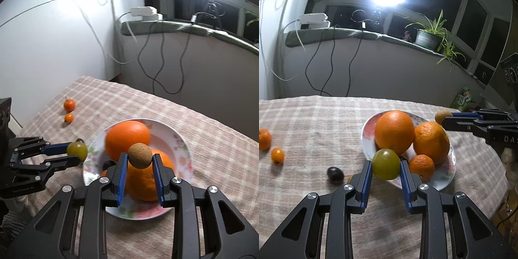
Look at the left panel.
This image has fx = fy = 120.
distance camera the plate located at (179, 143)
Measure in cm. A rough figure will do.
Approximately 20 centimeters.
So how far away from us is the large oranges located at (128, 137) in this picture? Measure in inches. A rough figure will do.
That's 7 inches.
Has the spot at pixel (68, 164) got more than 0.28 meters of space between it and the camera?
No.
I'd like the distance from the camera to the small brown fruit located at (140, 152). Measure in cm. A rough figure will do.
The small brown fruit located at (140, 152) sits about 12 centimeters away.
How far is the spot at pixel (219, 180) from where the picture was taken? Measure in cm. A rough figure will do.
Estimated at 16 centimeters.
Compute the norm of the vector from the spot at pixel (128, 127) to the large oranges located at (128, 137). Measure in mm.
Approximately 16 millimeters.
